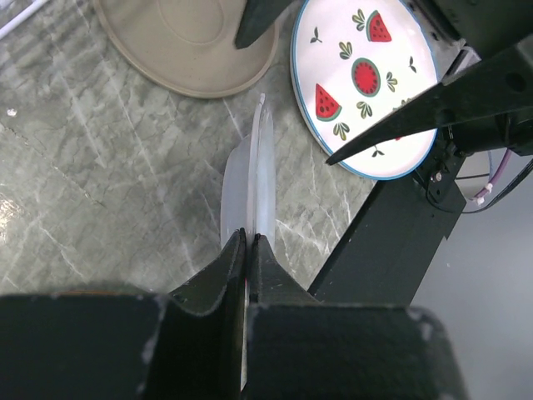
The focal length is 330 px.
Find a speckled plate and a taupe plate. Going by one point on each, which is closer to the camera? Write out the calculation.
Speckled plate: at (361, 60), depth ≈ 33.7 cm
Taupe plate: at (176, 41), depth ≈ 24.6 cm
Comparison: 24.6 < 33.7
Answer: taupe plate
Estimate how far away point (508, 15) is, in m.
0.105
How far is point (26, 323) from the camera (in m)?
0.032
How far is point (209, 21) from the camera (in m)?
0.260
